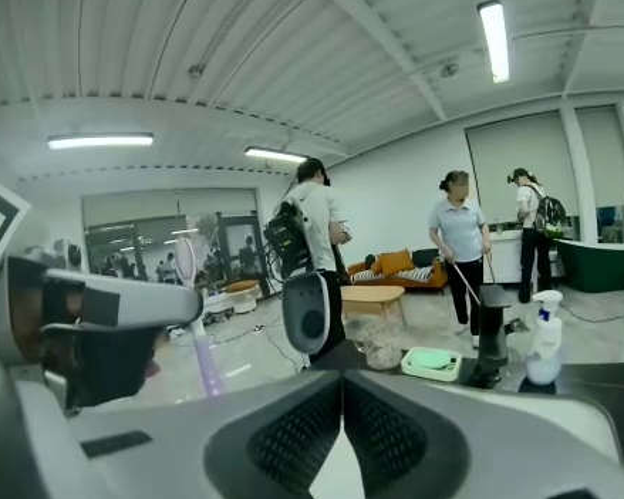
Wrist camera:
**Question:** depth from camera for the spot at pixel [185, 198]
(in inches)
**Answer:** 158.3 in.

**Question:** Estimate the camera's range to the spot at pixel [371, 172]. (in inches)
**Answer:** 156.9 in.

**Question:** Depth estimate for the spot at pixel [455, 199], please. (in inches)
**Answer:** 56.6 in.

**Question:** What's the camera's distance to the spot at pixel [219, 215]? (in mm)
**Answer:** 4474 mm.

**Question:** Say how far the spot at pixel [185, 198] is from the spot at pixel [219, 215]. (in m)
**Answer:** 0.776 m.

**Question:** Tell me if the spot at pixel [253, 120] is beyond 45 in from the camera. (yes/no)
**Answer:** Yes.

